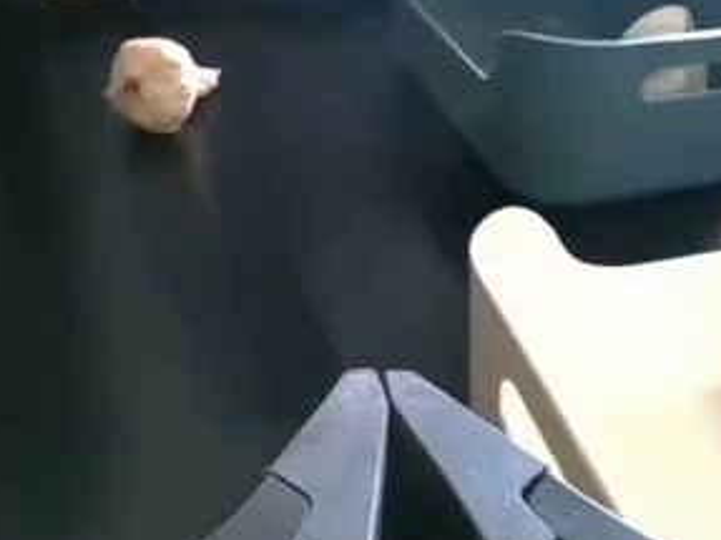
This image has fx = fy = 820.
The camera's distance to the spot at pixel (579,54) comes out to 29.0 cm.
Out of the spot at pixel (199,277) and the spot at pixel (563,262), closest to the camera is the spot at pixel (563,262).
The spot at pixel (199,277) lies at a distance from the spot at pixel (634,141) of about 17.6 cm.
